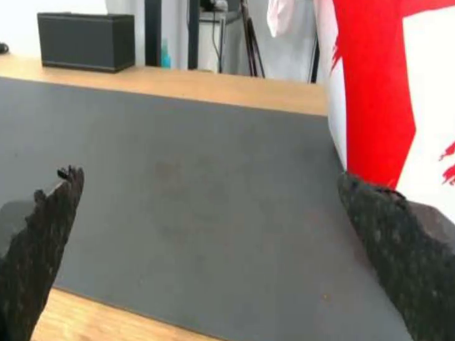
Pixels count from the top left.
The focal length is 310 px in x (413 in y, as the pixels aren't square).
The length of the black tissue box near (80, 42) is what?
23 cm
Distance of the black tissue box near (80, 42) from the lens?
72 cm
